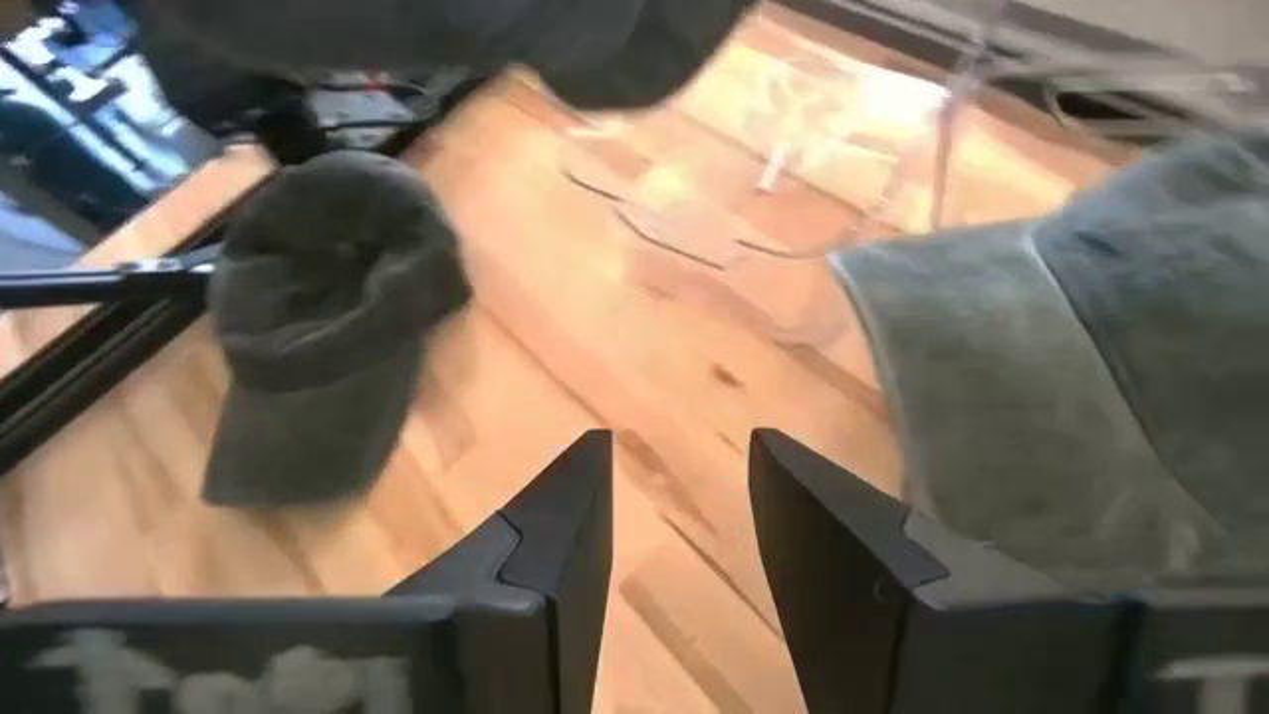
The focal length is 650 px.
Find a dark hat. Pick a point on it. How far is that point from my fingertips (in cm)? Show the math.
Where the fingertips would meet: at (693, 468), depth ≈ 10.9 cm
Dark hat: at (338, 280), depth ≈ 45.4 cm
Ahead = object depth − fingertip depth = 45.4 − 10.9 = 34.5 cm
Right of the fingertips ≈ -21.7 cm
Down from the fingertips ≈ -7.3 cm
Total distance = √(ahead² + right² + down²) = √(34.5² + (-21.7)² + (-7.3)²) = 41.4 cm
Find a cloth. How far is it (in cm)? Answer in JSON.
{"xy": [1067, 328], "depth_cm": 21.2}
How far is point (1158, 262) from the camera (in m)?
0.210
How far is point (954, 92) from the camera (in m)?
0.438
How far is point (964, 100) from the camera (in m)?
0.433
